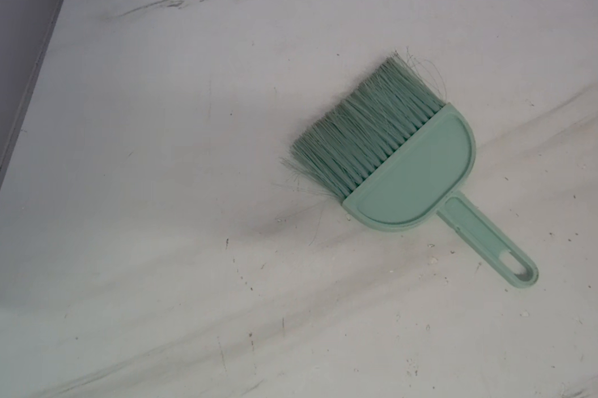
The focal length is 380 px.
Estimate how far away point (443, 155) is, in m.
0.303
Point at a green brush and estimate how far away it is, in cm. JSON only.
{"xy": [390, 149], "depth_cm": 30.5}
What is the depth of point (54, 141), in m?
0.337
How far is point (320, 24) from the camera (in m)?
0.357
